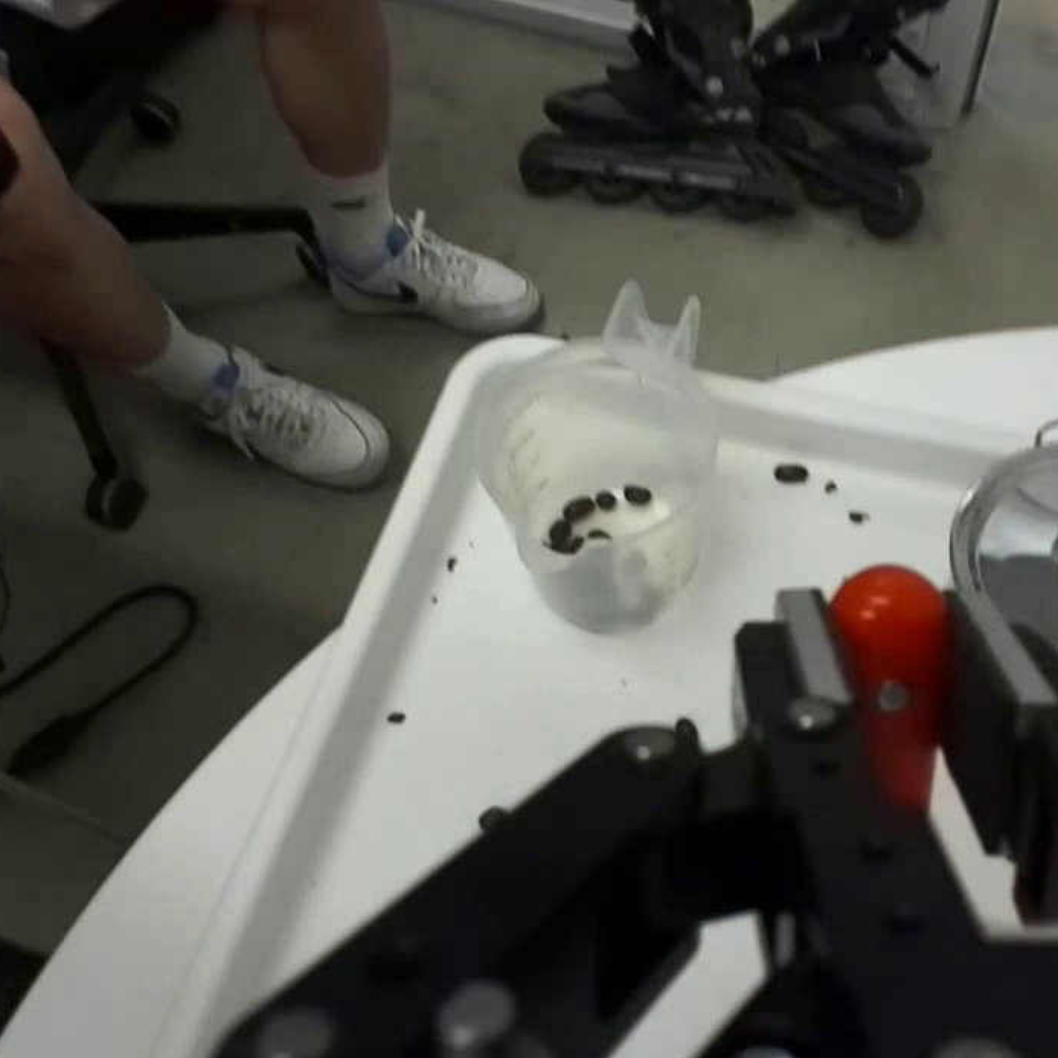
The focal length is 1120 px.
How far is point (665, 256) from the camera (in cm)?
150.9
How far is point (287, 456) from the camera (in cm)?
126.4
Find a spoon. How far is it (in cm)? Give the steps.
Pixel: (891, 610)
Edge pixels: (876, 564), (931, 782)
Size in pixels = sqrt((931 - 876)^2 + (782 - 564)^2) = 225 px
Real size ≈ 3.5 cm
Depth = focal length * real size / size in pixels = 1120 * 3.5 / 225 = 17.4 cm
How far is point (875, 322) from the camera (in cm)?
145.4
